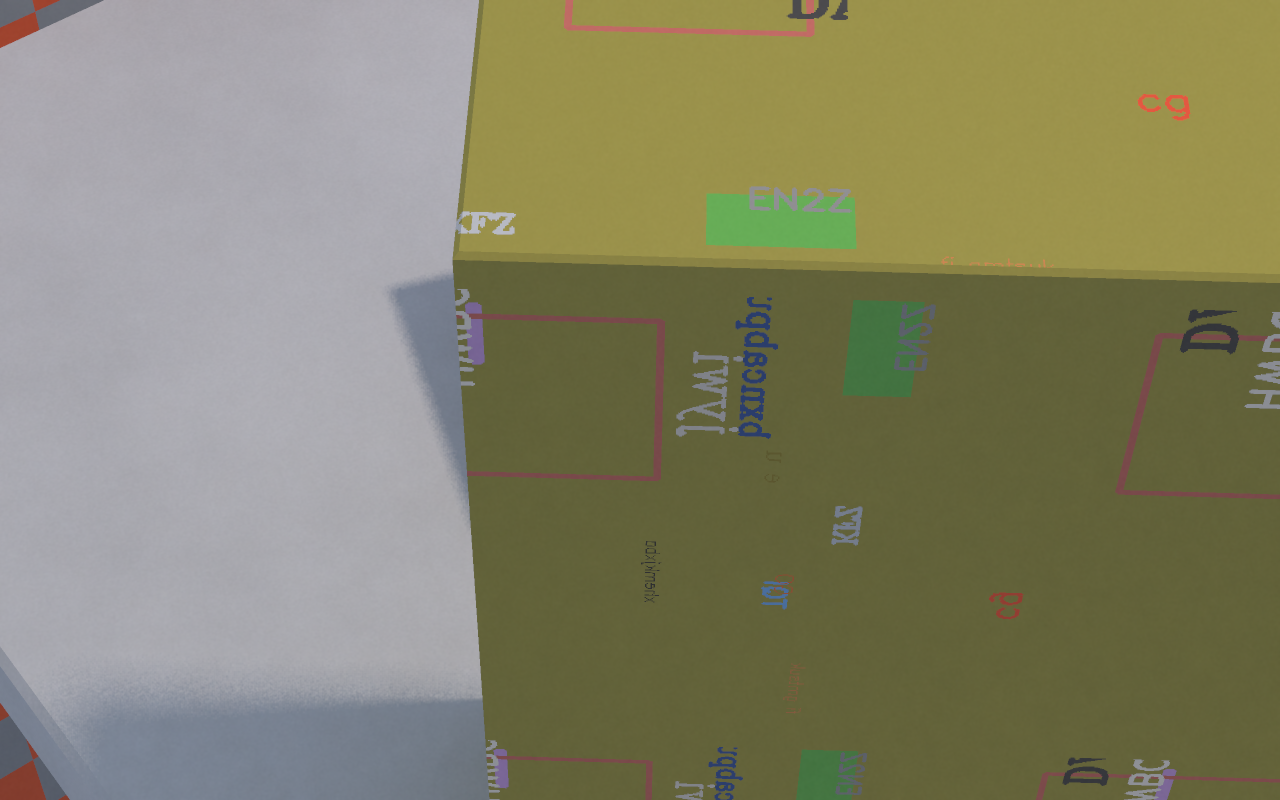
Operator: Pixel (522, 695) closer than pixel (371, 649)?
Robot: Yep.
Operator: Quick one: depth of pixel (216, 263)?
Robot: 58.1 cm.
Operator: Report the depth value at pixel (1273, 27).
Robot: 34.5 cm.
Operator: Where along the depth axis is pixel (462, 483), counting from the camera?
Robot: 54.0 cm.
Operator: Along the viewing direction, how far away is pixel (663, 288)?
Robot: 32.0 cm.
Operator: what depth is pixel (318, 131) at
Robot: 60.9 cm.
